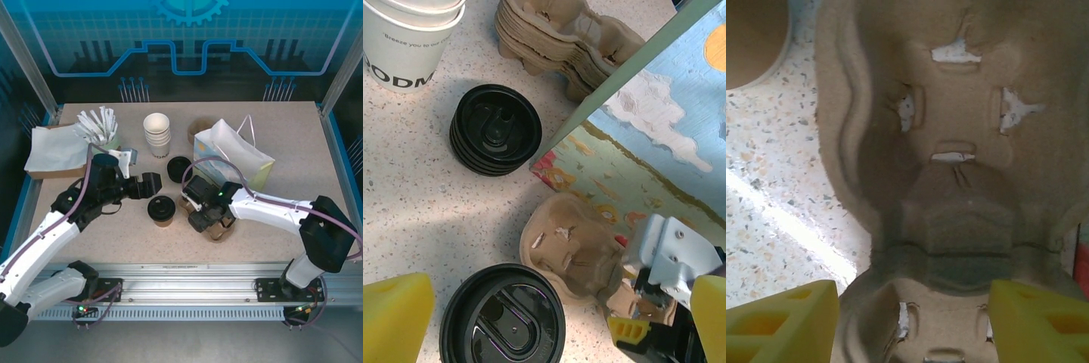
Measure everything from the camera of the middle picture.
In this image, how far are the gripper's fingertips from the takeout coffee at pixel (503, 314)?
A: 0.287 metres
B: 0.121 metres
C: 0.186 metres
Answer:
B: 0.121 metres
